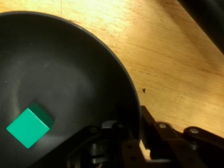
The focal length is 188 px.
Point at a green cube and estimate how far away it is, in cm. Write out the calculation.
Pixel: (27, 127)
Opposite edges: (20, 114), (41, 136)
Size in pixels = √((41 − 20)² + (136 − 114)²) = 30 px
True size ≈ 3.0 cm
Depth = focal length × true size ÷ size in pixels = 188 × 3.0 ÷ 30 = 18.8 cm
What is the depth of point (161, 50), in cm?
19.4
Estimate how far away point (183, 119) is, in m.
0.210
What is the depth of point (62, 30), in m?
0.136
